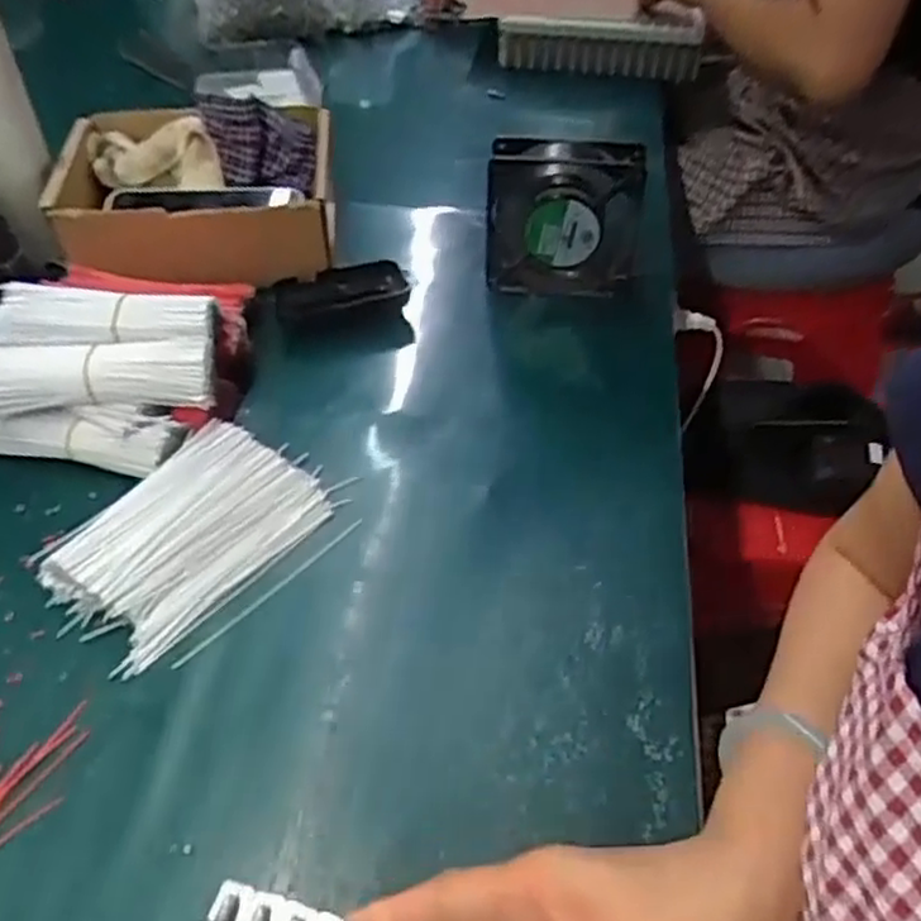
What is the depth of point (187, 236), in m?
0.688
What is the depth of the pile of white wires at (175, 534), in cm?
51.7
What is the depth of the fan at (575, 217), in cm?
68.0
